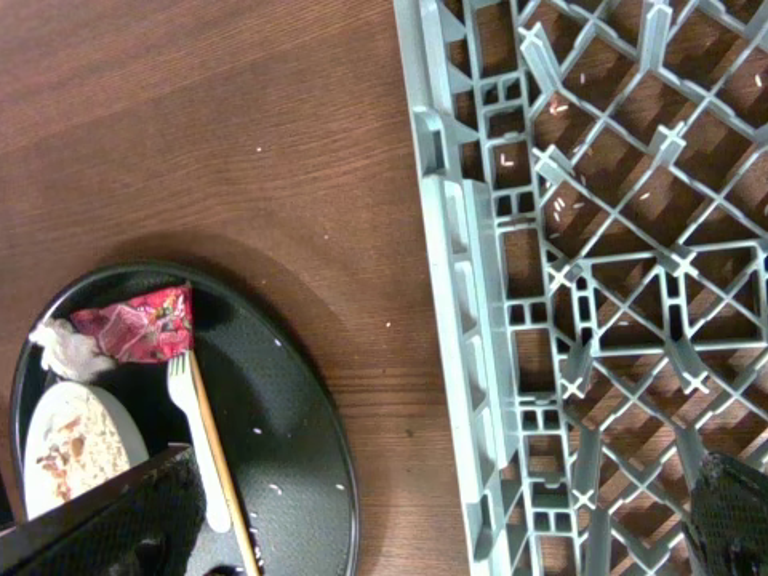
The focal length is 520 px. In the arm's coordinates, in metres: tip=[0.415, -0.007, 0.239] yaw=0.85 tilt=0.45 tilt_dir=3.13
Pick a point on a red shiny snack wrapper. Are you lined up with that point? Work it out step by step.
Red shiny snack wrapper: pixel (140, 328)
Where the gripper would land: (565, 312)
Offset right in the picture ≈ -0.331 m
Offset up in the picture ≈ -0.030 m
Picture right, in the arm's axes = (cos(yaw), sin(yaw)) = (cos(0.85), sin(0.85)) = (0.660, 0.751)
Picture up, in the arm's axes = (-sin(yaw), cos(yaw)) = (-0.751, 0.660)
Move = offset right × picture right + offset up × picture up = -0.331 × (0.660, 0.751) + (-0.030) × (-0.751, 0.660) = (-0.196, -0.268) m
New position = tip + move = (0.415, -0.007) + (-0.196, -0.268) = (0.219, -0.275) m
Distance to move = √((-0.196)² + (-0.268)²) = 0.332 m
Lined up (within 0.02 m)? 0.332 ≥ 0.02, so no
